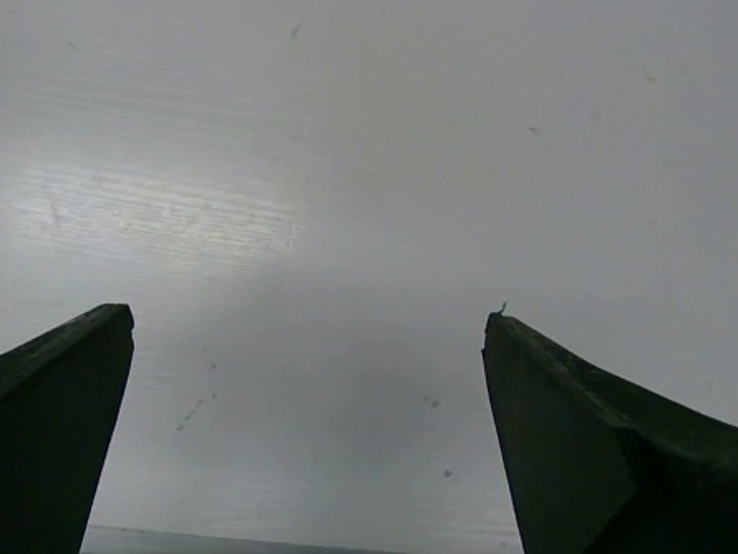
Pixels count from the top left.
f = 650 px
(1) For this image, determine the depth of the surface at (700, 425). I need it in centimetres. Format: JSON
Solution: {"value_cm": 8.6}
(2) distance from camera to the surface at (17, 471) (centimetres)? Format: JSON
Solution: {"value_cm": 9.6}
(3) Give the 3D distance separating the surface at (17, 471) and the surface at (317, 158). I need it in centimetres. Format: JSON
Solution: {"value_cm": 26.9}
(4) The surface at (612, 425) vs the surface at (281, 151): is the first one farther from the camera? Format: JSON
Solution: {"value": false}
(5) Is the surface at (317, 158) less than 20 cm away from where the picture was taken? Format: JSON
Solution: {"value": false}
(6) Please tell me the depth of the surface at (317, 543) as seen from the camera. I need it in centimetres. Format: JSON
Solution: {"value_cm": 34.9}
